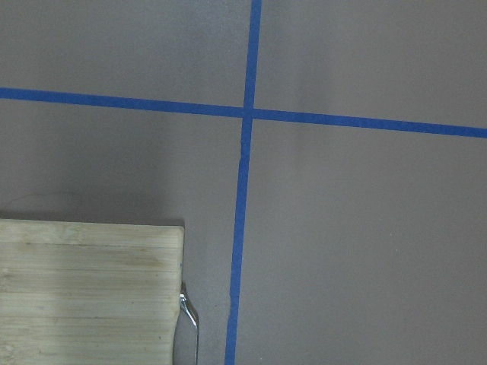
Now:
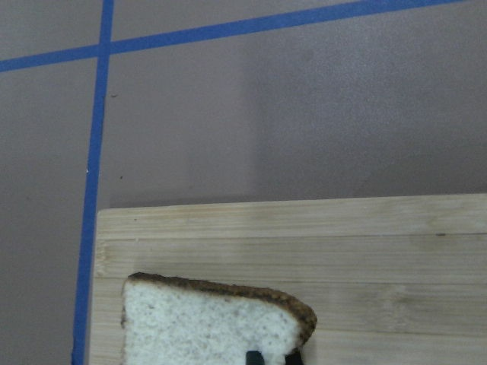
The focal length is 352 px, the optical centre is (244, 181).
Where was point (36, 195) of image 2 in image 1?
out of view
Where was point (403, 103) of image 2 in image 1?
[32, 162]
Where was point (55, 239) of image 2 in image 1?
out of view
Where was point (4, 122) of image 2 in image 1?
out of view
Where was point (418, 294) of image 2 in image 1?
[13, 273]
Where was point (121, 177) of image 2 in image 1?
out of view
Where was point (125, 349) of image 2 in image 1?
out of view
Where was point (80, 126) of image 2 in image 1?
out of view
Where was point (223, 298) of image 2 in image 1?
out of view
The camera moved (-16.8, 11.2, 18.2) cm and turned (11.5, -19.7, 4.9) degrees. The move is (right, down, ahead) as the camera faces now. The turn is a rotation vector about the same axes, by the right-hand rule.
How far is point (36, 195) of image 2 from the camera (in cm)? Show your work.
In image 1: out of view, so can't triangulate
Depth by eye ≈ 26.0 cm
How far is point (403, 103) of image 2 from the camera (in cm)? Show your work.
In image 1: (32, 162)
Lens distortion: small
Corrected for the turn = (32, 162) rotated by (-11.5, 19.7, -4.9) degrees = (174, 243)
Parallax in x = 174 - 403 = -229 px
Pixels from centre = 174 - 244 = -70 px
Depth = (focal length · move right - pixels from centre · move ahead) / parallax = (352 · (-16.8) - (-70) · 18.2) / (-229) = (-5913.6 - (-1274)) / (-229) = -4639.6 / (-229) = 20.3 cm
